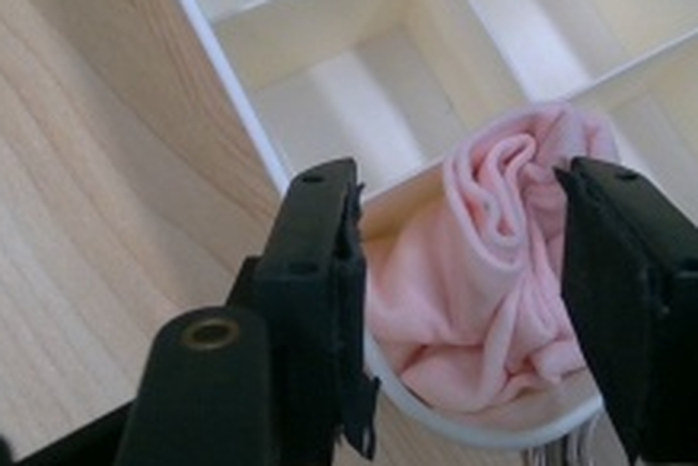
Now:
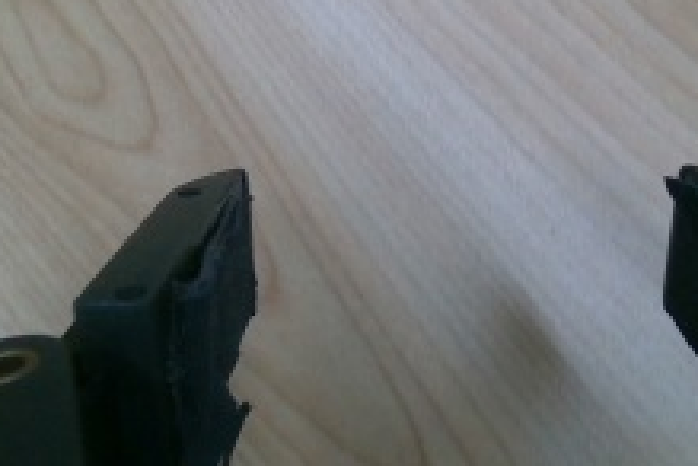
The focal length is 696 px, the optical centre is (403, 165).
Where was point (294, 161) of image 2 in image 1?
out of view
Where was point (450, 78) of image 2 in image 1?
out of view
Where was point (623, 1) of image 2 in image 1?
out of view
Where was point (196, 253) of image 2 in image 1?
on the gripper
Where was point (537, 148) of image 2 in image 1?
out of view
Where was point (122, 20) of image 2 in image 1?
out of view
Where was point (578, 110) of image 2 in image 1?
out of view
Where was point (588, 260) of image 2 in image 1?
out of view
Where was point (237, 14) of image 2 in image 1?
out of view
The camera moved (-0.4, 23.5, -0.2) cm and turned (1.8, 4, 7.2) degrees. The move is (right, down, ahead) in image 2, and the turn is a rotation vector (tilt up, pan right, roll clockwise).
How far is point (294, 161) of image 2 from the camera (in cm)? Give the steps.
Same point in image 1: out of view, so can't triangulate
Depth by eye ≈ 13.0 cm
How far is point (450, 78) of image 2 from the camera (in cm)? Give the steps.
Same point in image 1: out of view, so can't triangulate
Depth by eye ≈ 14.1 cm
